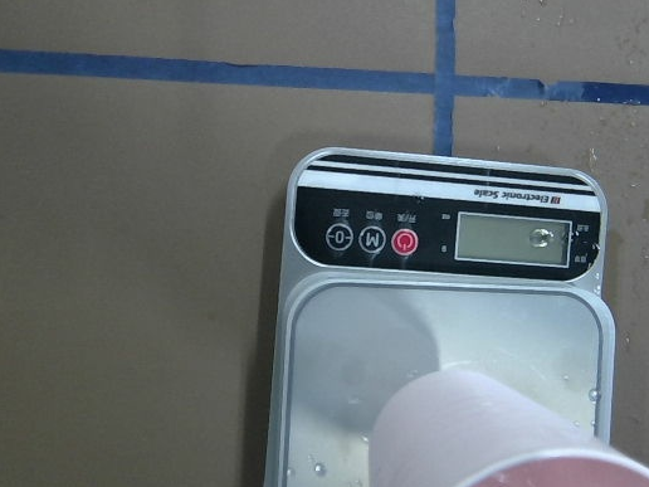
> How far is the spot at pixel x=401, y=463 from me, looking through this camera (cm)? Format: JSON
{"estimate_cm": 18.2}
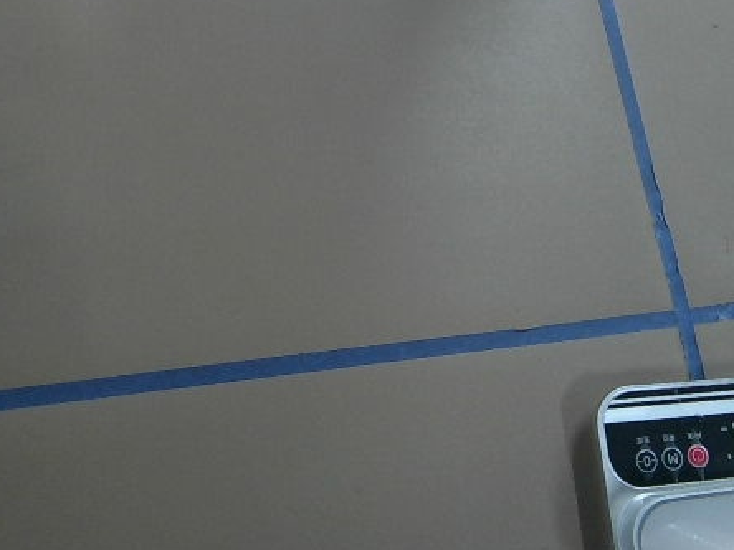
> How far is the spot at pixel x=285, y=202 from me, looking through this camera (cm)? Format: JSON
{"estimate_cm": 42.3}
